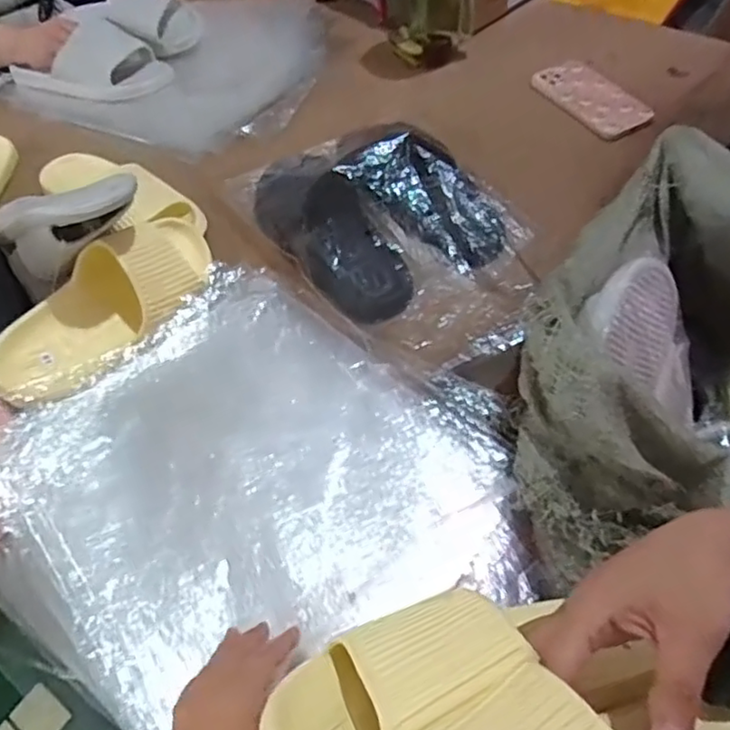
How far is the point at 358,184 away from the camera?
672 millimetres

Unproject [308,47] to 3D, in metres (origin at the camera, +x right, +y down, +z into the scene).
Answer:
(-0.082, -0.465, 0.913)

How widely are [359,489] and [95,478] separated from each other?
223mm

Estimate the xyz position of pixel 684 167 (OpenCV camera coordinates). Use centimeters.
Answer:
(33.0, -20.4, 65.9)

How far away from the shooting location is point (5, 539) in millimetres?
488

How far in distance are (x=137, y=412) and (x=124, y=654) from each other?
0.676ft

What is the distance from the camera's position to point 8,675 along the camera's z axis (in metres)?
0.47

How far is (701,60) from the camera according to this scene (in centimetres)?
82.7

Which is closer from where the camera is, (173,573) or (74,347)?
(173,573)

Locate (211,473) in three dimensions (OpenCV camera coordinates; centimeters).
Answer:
(-13.2, 9.3, 53.5)

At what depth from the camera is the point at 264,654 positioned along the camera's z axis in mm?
409

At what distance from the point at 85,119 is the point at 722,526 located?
2.899 ft

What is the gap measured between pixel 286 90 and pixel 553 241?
42.3cm

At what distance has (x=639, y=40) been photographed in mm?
861

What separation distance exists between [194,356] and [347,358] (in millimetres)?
150

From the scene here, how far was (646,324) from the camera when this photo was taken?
0.53 m

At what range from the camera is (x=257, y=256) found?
71.4cm

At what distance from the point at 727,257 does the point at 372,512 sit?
1.445ft

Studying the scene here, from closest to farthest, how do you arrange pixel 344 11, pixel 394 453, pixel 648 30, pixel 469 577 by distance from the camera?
1. pixel 469 577
2. pixel 394 453
3. pixel 648 30
4. pixel 344 11

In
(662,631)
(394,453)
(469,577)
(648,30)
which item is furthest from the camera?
(648,30)

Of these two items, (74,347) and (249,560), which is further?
(74,347)

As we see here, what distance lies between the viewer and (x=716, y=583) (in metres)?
0.29

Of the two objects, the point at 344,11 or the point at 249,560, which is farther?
the point at 344,11
